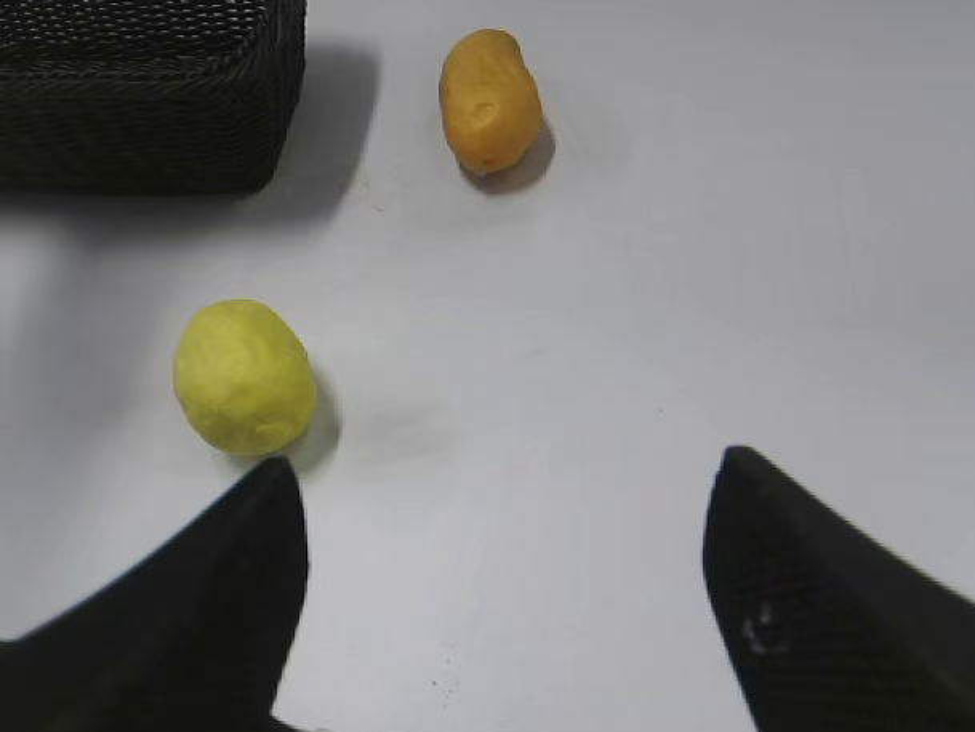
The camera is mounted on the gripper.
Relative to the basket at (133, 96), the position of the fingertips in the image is lower.
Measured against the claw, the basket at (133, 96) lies left.
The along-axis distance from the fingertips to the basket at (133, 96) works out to 37.0 cm.
